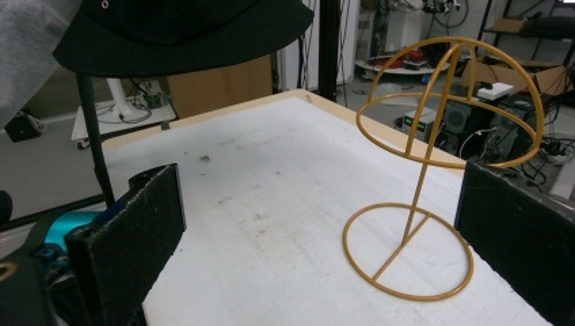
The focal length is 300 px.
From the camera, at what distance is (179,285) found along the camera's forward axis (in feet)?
1.133

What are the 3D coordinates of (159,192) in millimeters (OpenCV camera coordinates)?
(-32, 7, 73)

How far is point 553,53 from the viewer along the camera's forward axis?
9.469 feet

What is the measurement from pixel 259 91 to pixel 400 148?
1.896m

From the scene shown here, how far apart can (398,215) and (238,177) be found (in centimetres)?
27.3

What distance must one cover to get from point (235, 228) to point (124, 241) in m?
0.373

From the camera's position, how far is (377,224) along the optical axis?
16.39 inches

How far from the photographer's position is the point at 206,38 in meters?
0.320

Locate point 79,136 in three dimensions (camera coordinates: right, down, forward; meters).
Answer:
(-1.408, -0.176, 1.983)

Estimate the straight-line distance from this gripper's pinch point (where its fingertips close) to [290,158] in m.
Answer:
0.466

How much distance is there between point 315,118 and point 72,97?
2608mm

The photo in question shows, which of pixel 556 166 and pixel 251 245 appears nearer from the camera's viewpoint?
pixel 251 245

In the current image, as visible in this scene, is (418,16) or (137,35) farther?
(418,16)

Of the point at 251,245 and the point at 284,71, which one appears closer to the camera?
the point at 251,245

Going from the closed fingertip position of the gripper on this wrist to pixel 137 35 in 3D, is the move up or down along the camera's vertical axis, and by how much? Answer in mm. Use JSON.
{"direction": "up", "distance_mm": 144}

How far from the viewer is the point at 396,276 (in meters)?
0.345

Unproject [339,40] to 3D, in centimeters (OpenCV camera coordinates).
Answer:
(27.9, -65.1, 156.4)

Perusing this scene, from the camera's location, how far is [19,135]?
2168 millimetres

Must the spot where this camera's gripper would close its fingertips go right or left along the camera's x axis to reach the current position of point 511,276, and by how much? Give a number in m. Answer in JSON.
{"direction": "right", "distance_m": 0.048}

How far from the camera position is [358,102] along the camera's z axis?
8.530ft

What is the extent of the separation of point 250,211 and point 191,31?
0.257m

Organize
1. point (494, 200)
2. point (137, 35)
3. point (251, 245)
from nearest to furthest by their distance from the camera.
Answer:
point (494, 200) → point (137, 35) → point (251, 245)

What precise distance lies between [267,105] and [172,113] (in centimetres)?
166.5

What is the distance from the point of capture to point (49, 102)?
2400 millimetres

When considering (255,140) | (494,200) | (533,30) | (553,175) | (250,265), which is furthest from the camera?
(533,30)

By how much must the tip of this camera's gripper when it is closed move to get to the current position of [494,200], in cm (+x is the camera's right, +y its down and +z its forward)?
(4.4, 0.3, -3.7)

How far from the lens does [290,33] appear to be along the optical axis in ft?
1.102
